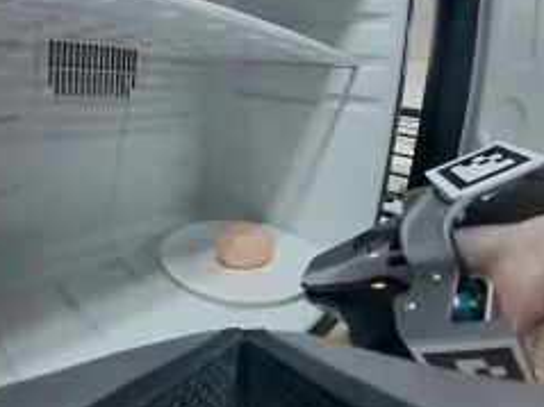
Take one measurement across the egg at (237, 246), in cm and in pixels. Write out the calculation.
True size ~ 5.5 cm
Edges: (217, 246), (274, 246)
Size in pixels = 274 - 217 = 57 px
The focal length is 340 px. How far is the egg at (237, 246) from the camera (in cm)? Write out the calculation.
Depth = focal length * true size / size in pixels = 340 * 5.5 / 57 = 32.8 cm
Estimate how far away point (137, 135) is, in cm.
34.7
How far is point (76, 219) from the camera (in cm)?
31.2
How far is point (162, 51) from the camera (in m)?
0.34
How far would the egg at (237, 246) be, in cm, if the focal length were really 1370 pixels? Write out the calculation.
Depth = focal length * true size / size in pixels = 1370 * 5.5 / 57 = 132.2 cm
